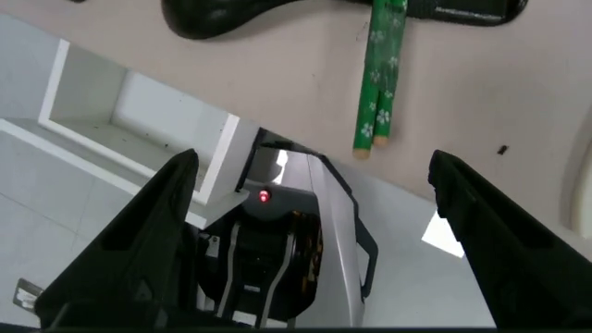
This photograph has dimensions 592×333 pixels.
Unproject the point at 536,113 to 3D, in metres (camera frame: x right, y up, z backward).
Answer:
(0.118, 0.026, -0.145)

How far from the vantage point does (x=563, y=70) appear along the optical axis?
0.463 feet

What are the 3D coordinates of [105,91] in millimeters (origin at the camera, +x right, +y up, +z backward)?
(-365, 147, -580)

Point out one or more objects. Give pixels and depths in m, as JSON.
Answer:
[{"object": "spoon", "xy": [222, 14], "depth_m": 0.143}]

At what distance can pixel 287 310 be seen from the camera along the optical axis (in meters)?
0.811

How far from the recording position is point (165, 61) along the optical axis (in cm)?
16.7

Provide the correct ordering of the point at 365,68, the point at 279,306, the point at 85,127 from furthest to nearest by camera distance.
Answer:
the point at 279,306 → the point at 85,127 → the point at 365,68

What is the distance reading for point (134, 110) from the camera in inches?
24.28

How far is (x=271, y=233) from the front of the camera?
0.781 m

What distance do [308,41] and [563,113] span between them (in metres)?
0.129

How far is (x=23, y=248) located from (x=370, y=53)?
1.573 m

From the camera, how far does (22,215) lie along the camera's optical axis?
1153mm

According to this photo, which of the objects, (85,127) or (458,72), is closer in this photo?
(458,72)

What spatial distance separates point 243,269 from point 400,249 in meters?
0.485

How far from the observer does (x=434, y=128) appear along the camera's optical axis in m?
0.152

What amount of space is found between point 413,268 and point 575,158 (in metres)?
0.896

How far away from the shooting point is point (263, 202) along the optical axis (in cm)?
73.1

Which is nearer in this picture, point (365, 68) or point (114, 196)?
point (365, 68)
